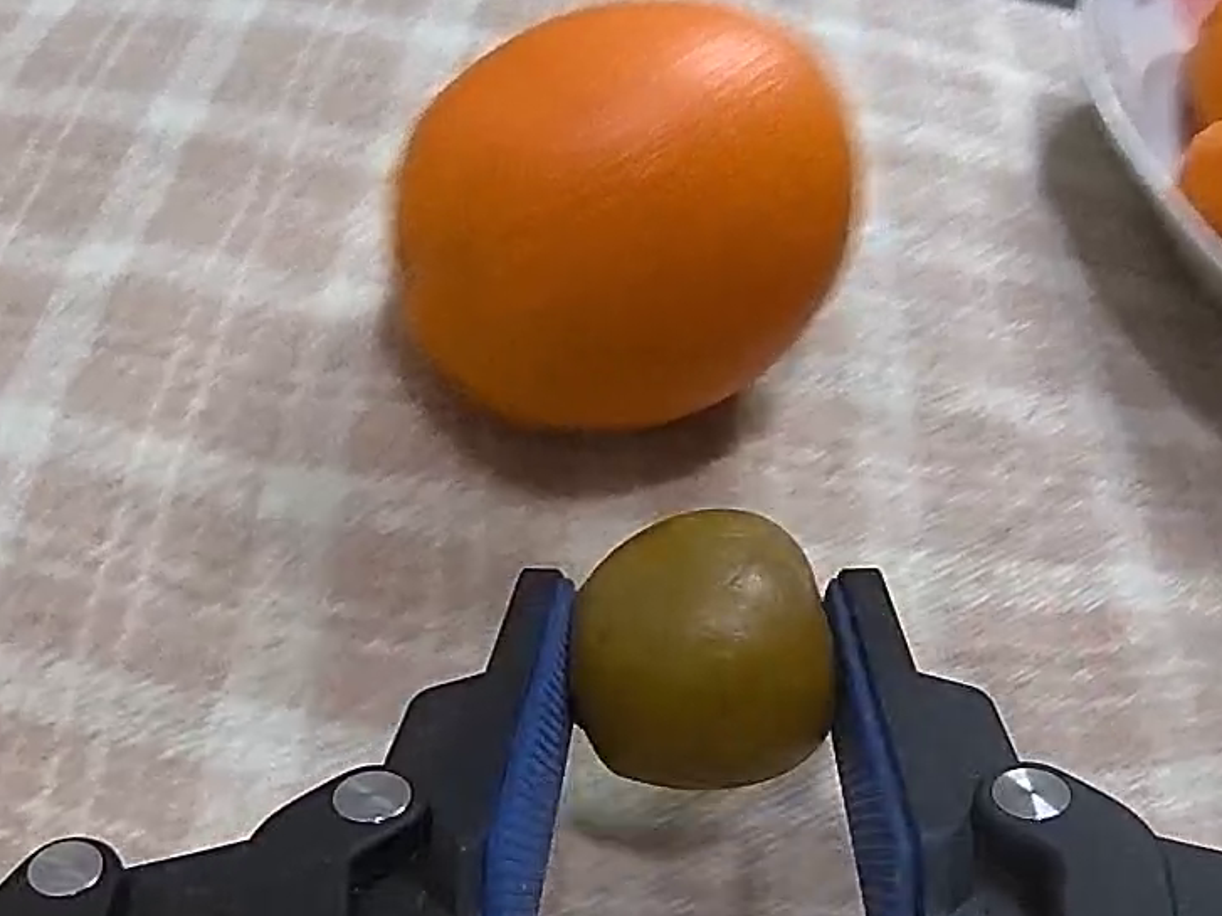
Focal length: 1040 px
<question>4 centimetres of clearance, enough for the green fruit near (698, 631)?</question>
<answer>Yep</answer>
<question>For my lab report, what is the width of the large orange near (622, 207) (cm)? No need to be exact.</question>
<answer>7 centimetres</answer>
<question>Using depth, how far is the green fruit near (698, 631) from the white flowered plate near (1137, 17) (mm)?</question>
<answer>230 millimetres</answer>
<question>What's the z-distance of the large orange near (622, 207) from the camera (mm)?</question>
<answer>132 millimetres</answer>
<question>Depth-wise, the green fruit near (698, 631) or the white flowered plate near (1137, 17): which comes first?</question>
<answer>The green fruit</answer>
